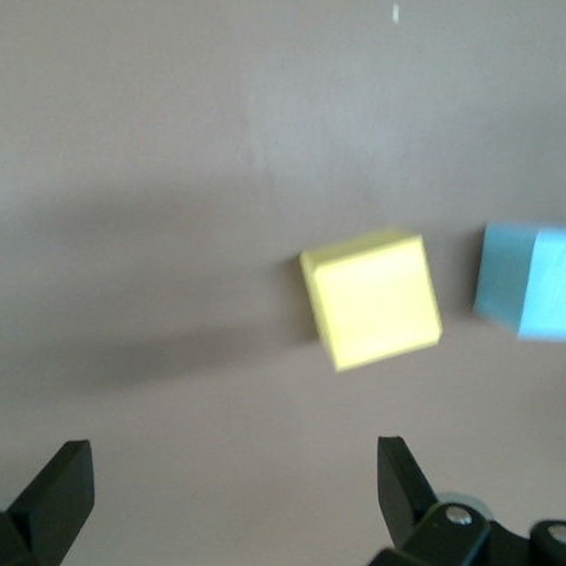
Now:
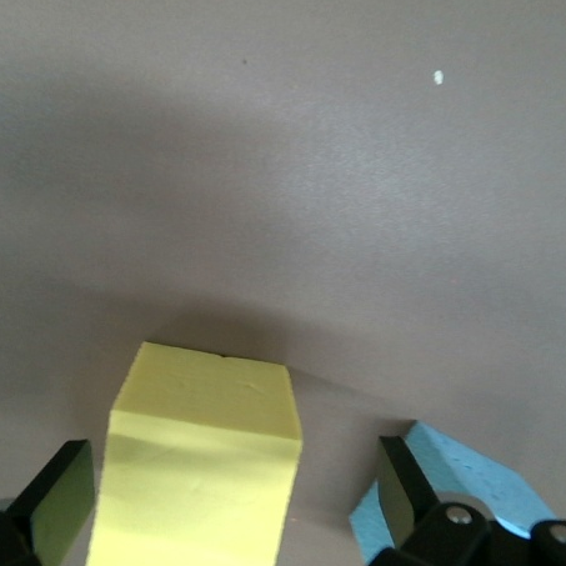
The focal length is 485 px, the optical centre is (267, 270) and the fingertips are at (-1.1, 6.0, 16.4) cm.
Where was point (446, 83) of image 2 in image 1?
[402, 16]
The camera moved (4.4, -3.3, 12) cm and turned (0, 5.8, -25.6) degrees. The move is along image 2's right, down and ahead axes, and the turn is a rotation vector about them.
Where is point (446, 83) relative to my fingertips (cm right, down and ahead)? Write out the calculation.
Same point in image 1: (402, 16)
Lens distortion: small, but the point shifts too little to triangulate reliably
Depth by eye ≈ 18.8 cm
Right of the camera = (x - centre x) · depth / focal length = (446 - 267) · 18.8 / 485 = 6.9 cm
Down from the camera = (y - centre y) · depth / focal length = (83 - 270) · 18.8 / 485 = -7.2 cm
From the fingertips = (right, down, depth) - fingertips = (6.9, -7.2, 18.8) - (-1.1, 6.0, 16.4) = (8.0, -13.2, 2.4) cm
Would closing now pinch that exact spot? no
